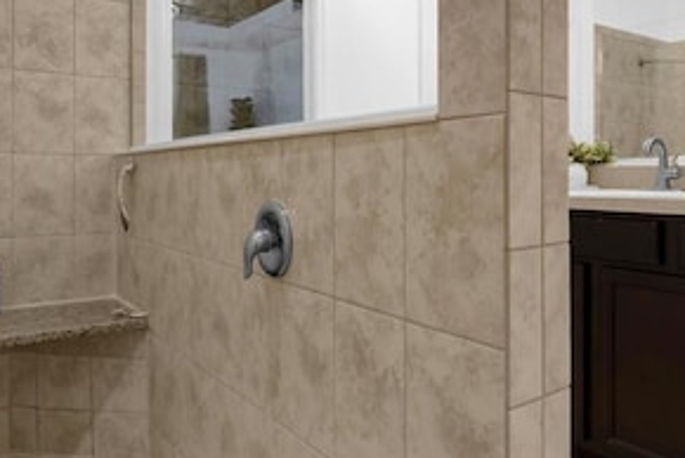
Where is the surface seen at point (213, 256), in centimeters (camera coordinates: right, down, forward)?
(-32, 6, 157)

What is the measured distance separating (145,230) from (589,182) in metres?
1.73

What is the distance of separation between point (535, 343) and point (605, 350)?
1353 millimetres

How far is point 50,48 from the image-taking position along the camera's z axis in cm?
215

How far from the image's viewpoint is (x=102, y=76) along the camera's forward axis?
7.39ft

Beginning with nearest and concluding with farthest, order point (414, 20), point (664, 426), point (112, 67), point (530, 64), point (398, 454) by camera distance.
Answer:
point (530, 64) → point (398, 454) → point (414, 20) → point (664, 426) → point (112, 67)

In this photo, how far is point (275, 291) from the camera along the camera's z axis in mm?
1277

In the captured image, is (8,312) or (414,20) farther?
(8,312)

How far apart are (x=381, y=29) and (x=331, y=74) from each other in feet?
0.89

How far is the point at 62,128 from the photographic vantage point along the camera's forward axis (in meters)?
2.21

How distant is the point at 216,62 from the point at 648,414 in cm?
193

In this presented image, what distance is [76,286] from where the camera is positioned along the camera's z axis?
2.31 m

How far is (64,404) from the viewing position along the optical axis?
7.28 feet

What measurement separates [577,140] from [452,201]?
6.40 feet

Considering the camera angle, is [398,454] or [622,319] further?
[622,319]

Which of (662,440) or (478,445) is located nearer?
(478,445)

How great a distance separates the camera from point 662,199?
69.9 inches

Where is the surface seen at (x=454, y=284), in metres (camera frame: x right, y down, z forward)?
(0.15, 0.07, 0.83)

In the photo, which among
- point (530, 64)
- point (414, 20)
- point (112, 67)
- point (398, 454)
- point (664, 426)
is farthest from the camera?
point (112, 67)

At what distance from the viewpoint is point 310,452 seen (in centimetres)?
120

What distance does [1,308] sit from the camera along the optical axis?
2171 millimetres

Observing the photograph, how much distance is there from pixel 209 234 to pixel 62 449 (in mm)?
1169

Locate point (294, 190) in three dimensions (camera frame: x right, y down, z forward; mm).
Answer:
(-93, -81, 1194)
